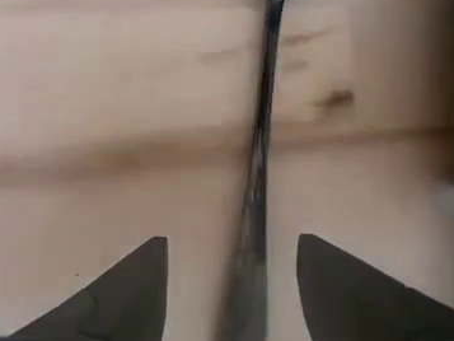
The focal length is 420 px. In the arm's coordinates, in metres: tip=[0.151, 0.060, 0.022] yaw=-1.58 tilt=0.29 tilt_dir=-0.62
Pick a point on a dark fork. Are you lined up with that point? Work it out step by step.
Dark fork: pixel (254, 205)
Where the gripper would land: (211, 222)
Error right in the image ~ 0.016 m
Error up in the image ~ 0.006 m
Image right, in the arm's axes = (cos(yaw), sin(yaw)) = (cos(-1.58), sin(-1.58)) = (-0.009, -1.000)
Image up, in the arm's axes = (-sin(yaw), cos(yaw)) = (1.000, -0.009)
Move = error right * image right + error up * image up = 0.016 * (-0.009, -1.000) + 0.006 * (1.000, -0.009) = (0.006, -0.016) m
New position = tip + move = (0.151, 0.060) + (0.006, -0.016) = (0.157, 0.044) m
Length of the move = sqrt(0.006**2 + (-0.016)**2) = 0.017 m
Lined up (within 0.02 m)? 0.017 < 0.02, so yes
